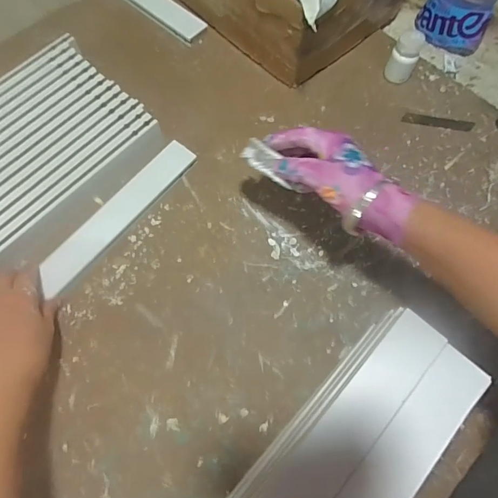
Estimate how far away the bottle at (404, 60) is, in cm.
53.8
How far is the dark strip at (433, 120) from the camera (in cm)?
53.9
